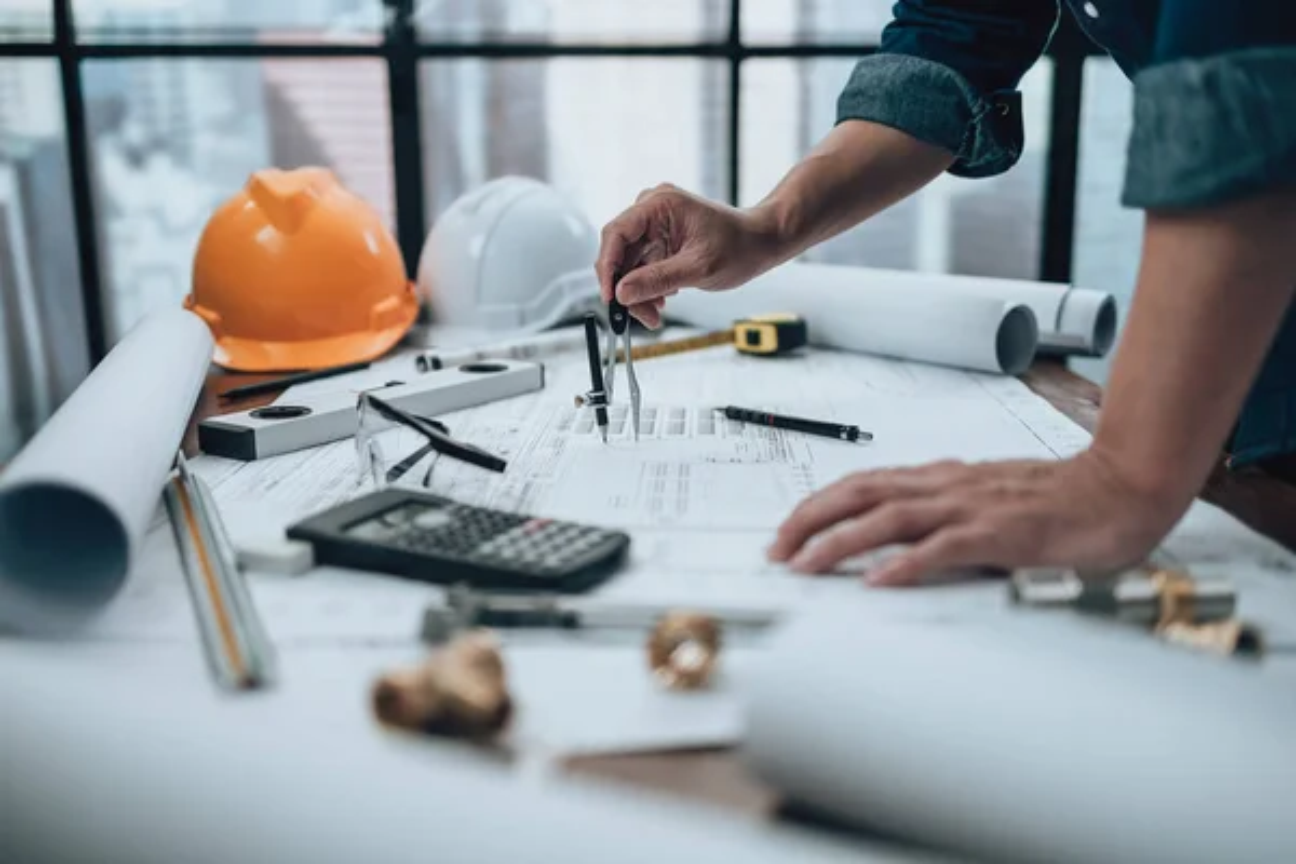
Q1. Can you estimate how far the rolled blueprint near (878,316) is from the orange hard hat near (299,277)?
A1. 0.51 meters

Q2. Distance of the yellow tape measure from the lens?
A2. 1.69 meters

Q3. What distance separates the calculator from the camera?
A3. 1.13 meters

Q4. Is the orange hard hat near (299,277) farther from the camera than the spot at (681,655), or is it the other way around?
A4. the orange hard hat near (299,277)

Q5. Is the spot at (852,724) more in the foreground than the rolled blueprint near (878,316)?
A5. yes

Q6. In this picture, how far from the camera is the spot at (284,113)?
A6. 2.08 meters

